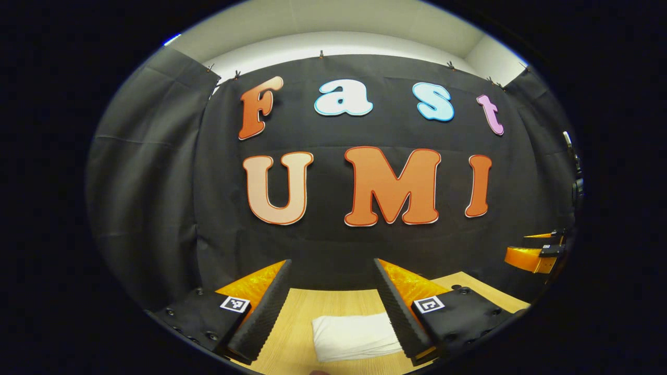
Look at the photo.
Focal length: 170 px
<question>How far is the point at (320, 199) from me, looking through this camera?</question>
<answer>0.594 m</answer>
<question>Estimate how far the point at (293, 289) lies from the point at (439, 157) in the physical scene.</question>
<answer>0.943 m</answer>
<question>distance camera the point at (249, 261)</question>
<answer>0.676 m</answer>
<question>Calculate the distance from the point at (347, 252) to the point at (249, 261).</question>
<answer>0.496 m</answer>
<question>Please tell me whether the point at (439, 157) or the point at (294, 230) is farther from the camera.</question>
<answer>The point at (294, 230)</answer>
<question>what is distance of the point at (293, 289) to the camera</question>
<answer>0.678 m</answer>
